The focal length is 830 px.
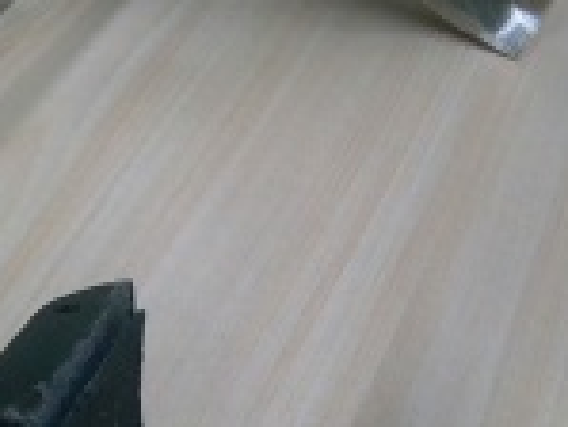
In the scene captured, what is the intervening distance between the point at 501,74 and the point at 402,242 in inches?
2.88

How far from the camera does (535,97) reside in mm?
239

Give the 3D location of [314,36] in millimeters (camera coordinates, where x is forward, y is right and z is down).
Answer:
(250, 9, -52)

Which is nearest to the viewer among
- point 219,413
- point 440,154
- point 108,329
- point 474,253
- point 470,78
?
point 108,329

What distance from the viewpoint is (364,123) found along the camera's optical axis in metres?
0.227

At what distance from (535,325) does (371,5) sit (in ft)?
0.394

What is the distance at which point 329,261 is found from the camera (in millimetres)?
196

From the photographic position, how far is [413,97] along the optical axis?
235 millimetres

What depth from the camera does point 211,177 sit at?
0.211 m

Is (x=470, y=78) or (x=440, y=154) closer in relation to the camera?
(x=440, y=154)

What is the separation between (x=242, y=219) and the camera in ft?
0.665

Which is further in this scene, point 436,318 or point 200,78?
point 200,78

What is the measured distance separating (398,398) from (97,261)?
2.97 inches

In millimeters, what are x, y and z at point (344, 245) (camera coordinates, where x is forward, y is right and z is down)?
(199, 15, 8)

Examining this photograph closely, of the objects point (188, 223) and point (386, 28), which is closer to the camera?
point (188, 223)

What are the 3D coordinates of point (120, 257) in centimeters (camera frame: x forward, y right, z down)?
(19.3, -3.8, 1.0)

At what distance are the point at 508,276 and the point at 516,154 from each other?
41 millimetres

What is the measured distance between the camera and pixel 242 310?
18.6 cm

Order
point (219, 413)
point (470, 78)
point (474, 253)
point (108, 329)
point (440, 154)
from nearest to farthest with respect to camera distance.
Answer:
point (108, 329) < point (219, 413) < point (474, 253) < point (440, 154) < point (470, 78)

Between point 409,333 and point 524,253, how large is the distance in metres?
0.039

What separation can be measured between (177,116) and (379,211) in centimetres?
6.0

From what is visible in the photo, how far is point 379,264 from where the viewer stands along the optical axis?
0.643 feet

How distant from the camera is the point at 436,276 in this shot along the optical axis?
19.5cm
